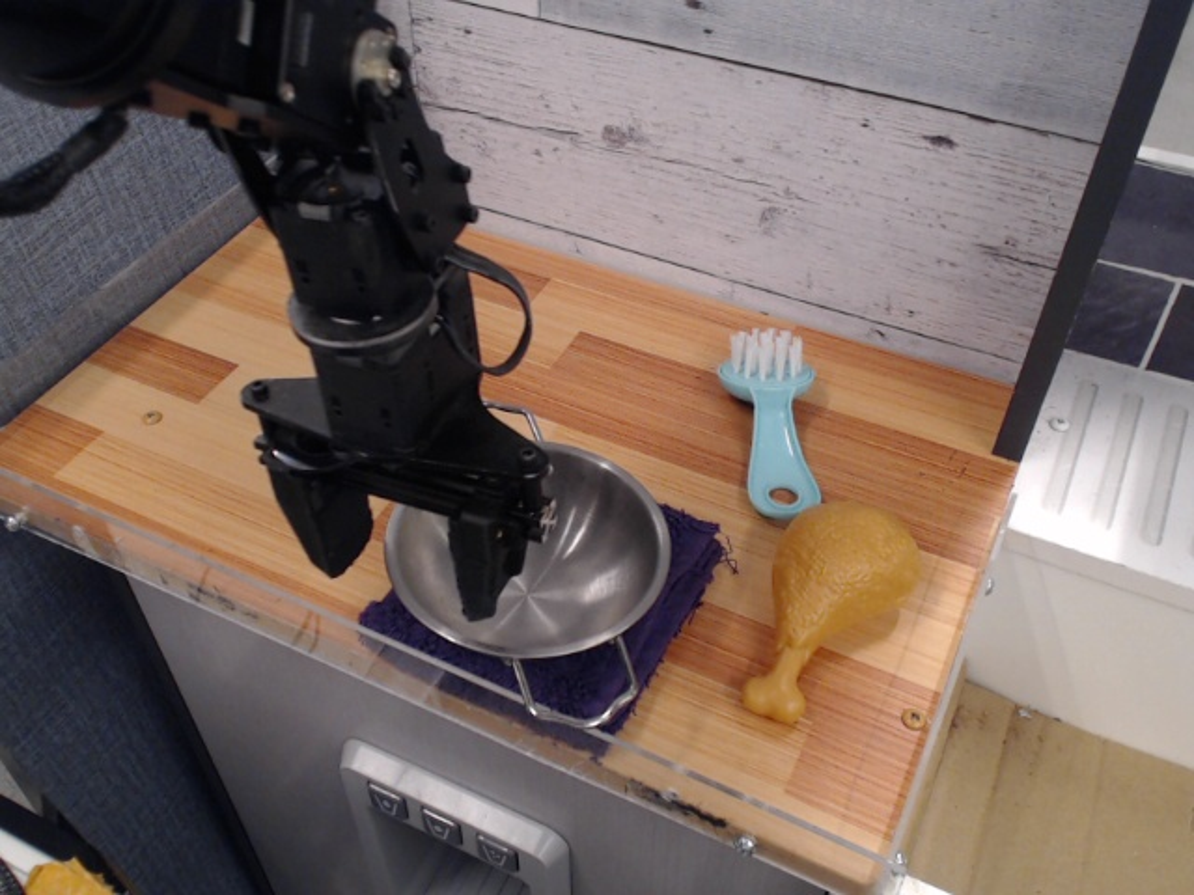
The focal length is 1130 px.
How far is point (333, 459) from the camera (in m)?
0.354
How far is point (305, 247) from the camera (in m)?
0.289
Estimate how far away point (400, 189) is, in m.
0.274
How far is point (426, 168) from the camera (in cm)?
28.6
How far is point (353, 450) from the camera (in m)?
0.330
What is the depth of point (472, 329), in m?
0.345
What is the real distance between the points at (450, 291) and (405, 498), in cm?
6.7
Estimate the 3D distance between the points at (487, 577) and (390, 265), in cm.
10.1
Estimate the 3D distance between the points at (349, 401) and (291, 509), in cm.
5.9
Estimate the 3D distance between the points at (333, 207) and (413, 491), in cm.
9.9
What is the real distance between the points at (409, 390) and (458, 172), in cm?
6.1
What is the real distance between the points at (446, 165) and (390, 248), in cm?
2.7
